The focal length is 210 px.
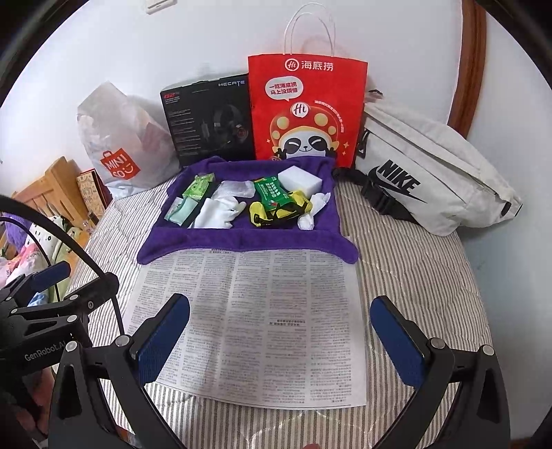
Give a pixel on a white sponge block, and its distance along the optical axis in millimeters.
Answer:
[299, 180], 418 millimeters

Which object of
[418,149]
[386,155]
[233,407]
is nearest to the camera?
[233,407]

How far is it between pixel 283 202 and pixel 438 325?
345 millimetres

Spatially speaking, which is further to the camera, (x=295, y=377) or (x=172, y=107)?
(x=172, y=107)

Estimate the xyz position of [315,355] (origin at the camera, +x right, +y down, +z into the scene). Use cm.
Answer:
(4.5, 15.6, 24.2)

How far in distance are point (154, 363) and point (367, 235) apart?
0.376 m

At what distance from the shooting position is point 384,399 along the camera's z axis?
0.189 m

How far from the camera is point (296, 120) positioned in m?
0.396

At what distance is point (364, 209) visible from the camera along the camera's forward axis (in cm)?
41.5

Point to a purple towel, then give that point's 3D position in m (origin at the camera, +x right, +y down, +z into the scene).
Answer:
[241, 238], at (-0.063, 0.005, 0.340)

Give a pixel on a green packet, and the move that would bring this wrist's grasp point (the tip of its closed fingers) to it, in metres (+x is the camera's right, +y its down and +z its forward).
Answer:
(271, 194), offset (-0.019, -0.114, 0.277)

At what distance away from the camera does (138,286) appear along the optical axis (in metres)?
0.311

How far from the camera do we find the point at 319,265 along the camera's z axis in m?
0.332

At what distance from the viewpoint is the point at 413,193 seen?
1.145 feet

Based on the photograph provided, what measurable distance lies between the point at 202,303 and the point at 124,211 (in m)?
0.365

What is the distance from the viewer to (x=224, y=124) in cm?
42.0

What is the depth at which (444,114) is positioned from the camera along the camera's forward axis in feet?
1.341

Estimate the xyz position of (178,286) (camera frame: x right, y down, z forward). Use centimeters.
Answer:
(-16.8, 8.5, 31.4)

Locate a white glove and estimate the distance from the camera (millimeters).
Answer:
[217,212], 379 millimeters

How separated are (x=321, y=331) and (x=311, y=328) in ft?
0.048

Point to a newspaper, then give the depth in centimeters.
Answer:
(255,325), 27.3 centimeters
